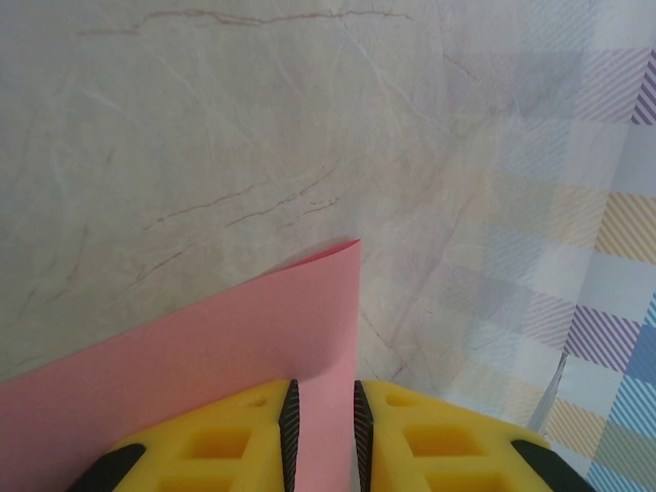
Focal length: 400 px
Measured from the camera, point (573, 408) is 0.657 metres away.
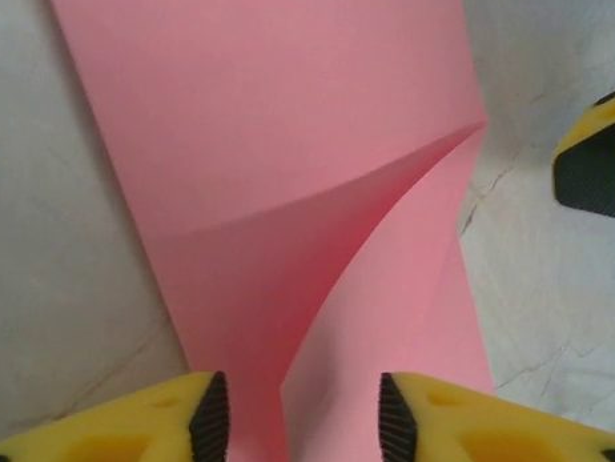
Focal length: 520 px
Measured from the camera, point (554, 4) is 0.205 metres away.
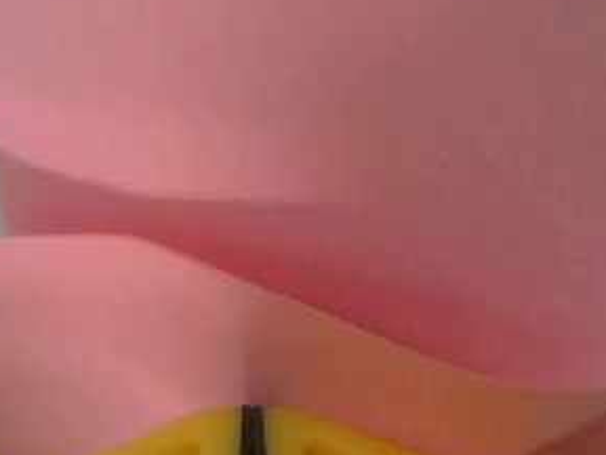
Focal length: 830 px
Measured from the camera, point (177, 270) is 0.099 metres away.
